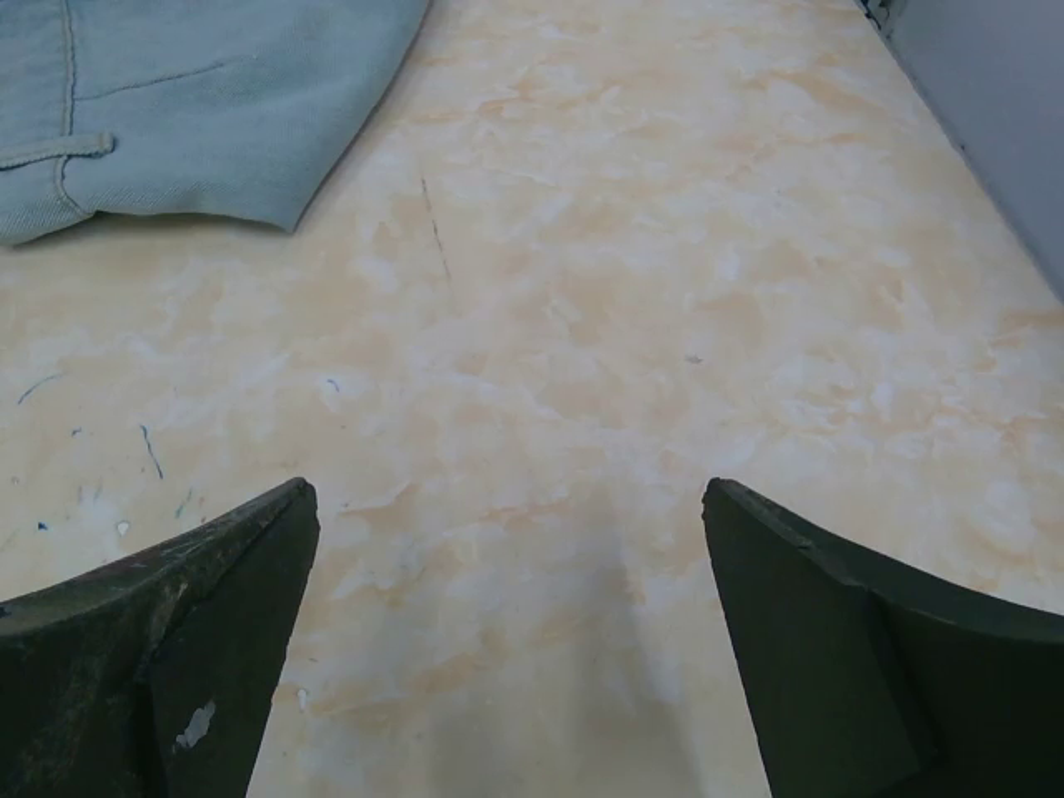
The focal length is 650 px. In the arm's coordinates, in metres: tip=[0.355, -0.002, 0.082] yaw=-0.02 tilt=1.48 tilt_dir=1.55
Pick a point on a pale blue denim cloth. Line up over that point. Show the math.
Pale blue denim cloth: pixel (145, 107)
Where the gripper would land: (511, 593)
Offset right in the image ≈ -0.166 m
Offset up in the image ≈ 0.204 m
Image right, in the arm's axes = (cos(yaw), sin(yaw)) = (cos(-0.02), sin(-0.02)) = (1.000, -0.020)
Image up, in the arm's axes = (-sin(yaw), cos(yaw)) = (0.020, 1.000)
Move = offset right * image right + offset up * image up = -0.166 * (1.000, -0.020) + 0.204 * (0.020, 1.000) = (-0.162, 0.207) m
Goal = tip + move = (0.355, -0.002) + (-0.162, 0.207) = (0.193, 0.205) m
Length of the move = sqrt((-0.162)^2 + 0.207^2) = 0.263 m
Lined up to begin with (within 0.02 m)? 0.263 >= 0.02, so no
